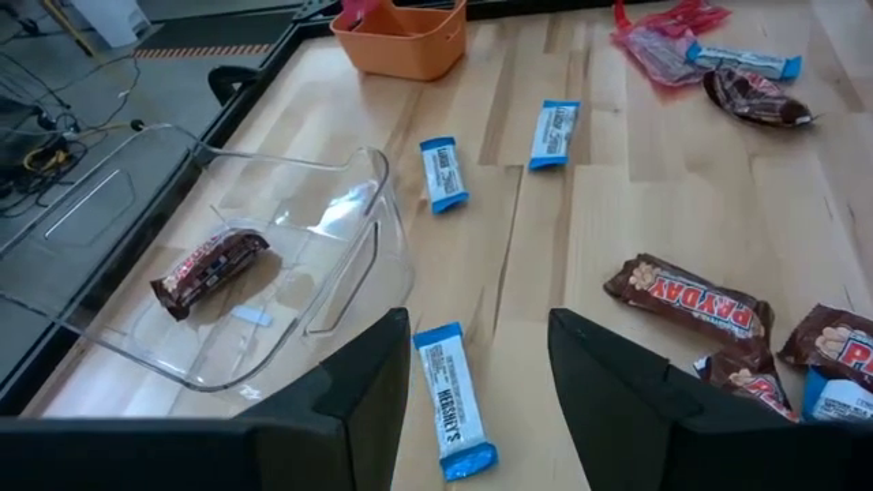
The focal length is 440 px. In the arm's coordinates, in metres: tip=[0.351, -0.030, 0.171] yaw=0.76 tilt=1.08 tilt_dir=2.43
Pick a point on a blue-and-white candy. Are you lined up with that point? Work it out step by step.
Blue-and-white candy: at (453, 404)
Where the gripper would land, going straight down: below the picture
Gap right in the picture ≈ -0.032 m
Gap up in the picture ≈ 0.046 m
Picture right, in the arm's axes = (cos(yaw), sin(yaw)) = (cos(0.76), sin(0.76)) = (0.725, 0.689)
Picture up, in the arm's axes = (-sin(yaw), cos(yaw)) = (-0.689, 0.725)
Move = gap right × picture right + gap up × picture up = -0.032 × (0.725, 0.689) + 0.046 × (-0.689, 0.725) = (-0.055, 0.011) m
Goal = tip + move = (0.351, -0.030) + (-0.055, 0.011) = (0.296, -0.019) m
Distance to move = √((-0.055)² + 0.011²) = 0.056 m
Lined up (within 0.02 m)? 0.056 ≥ 0.02, so no
